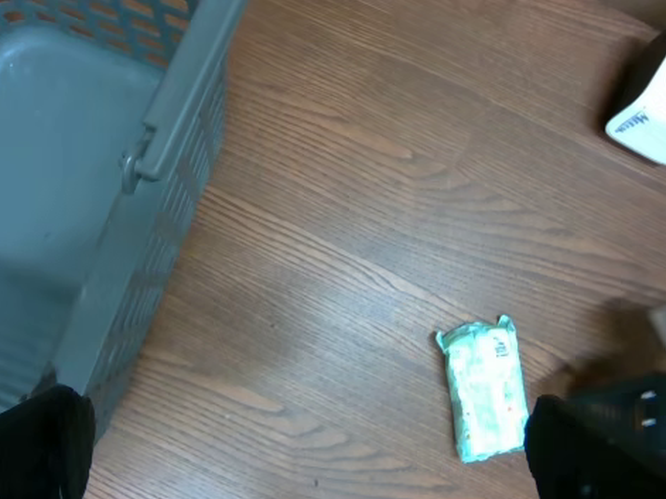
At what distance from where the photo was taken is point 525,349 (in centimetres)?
47.1

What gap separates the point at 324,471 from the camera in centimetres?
43.3

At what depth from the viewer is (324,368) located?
1.453ft

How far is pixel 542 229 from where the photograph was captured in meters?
0.487

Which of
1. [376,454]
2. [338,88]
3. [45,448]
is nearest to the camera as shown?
[45,448]

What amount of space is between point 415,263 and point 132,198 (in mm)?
315

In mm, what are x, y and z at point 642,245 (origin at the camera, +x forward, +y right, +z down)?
(499, 325, -4)

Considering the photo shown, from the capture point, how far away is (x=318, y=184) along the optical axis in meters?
0.461

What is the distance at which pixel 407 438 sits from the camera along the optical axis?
44.6 cm

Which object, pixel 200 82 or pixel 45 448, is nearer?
pixel 45 448

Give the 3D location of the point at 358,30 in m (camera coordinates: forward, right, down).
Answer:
(0.484, 0.026, -0.230)

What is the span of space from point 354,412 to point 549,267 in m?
0.247

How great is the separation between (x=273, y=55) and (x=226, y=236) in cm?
19.3

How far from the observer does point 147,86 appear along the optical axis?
440mm

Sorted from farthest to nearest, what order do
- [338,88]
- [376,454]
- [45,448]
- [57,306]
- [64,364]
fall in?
[338,88]
[376,454]
[57,306]
[64,364]
[45,448]

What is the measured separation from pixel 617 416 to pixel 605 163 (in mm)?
260

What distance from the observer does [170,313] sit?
1.410 feet

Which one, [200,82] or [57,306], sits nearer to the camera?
[200,82]

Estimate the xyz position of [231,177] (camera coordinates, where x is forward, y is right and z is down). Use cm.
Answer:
(45.1, -10.1, -7.1)

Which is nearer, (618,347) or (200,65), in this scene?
(200,65)

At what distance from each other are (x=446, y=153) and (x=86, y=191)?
358 mm

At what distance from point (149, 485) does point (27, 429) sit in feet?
1.323

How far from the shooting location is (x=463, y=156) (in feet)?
1.588
